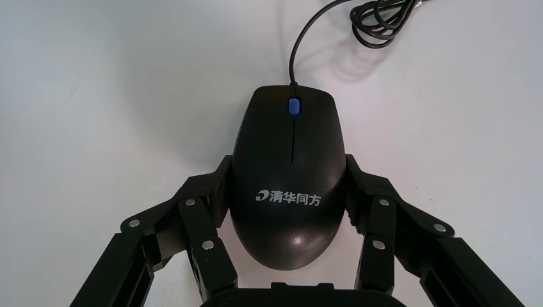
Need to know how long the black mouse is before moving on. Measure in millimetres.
94
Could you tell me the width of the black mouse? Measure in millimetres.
51
